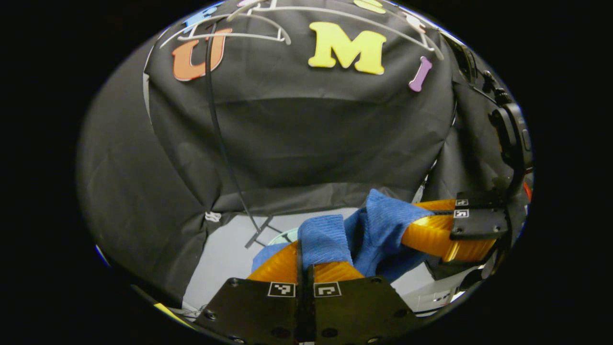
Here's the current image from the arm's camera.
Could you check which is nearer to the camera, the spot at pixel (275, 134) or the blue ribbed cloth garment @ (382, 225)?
blue ribbed cloth garment @ (382, 225)

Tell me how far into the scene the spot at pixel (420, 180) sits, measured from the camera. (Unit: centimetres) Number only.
85.5

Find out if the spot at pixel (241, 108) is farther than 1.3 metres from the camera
no

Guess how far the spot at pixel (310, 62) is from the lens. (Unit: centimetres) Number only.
44.7

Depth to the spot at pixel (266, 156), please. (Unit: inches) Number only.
28.5

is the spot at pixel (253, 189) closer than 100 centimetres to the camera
yes

